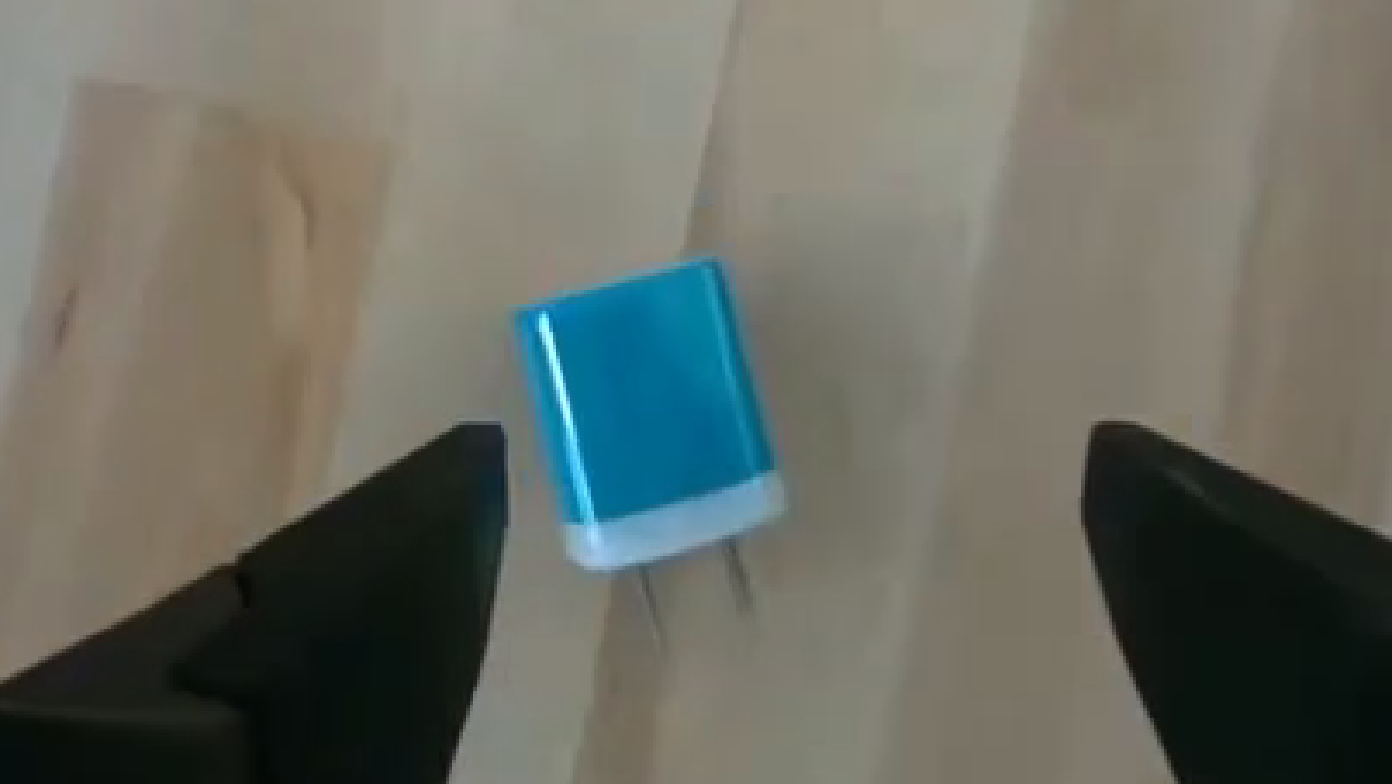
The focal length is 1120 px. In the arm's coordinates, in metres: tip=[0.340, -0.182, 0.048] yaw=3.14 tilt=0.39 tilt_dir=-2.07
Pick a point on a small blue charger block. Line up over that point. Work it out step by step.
Small blue charger block: pixel (630, 347)
Going straight down, the gripper lands at: (745, 426)
Gap right in the image: about -0.014 m
Gap up in the image: about 0.010 m
Image right, in the arm's axes = (cos(yaw), sin(yaw)) = (cos(3.14), sin(3.14)) = (-1.000, 0.002)
Image up, in the arm's axes = (-sin(yaw), cos(yaw)) = (-0.002, -1.000)
Move = gap right * image right + gap up * image up = -0.014 * (-1.000, 0.002) + 0.010 * (-0.002, -1.000) = (0.014, -0.010) m
Target = tip + move = (0.340, -0.182) + (0.014, -0.010) = (0.354, -0.192) m
Length of the move = sqrt(0.014^2 + (-0.010)^2) = 0.017 m
Already lined up (within 0.02 m)? 0.017 < 0.02, so yes
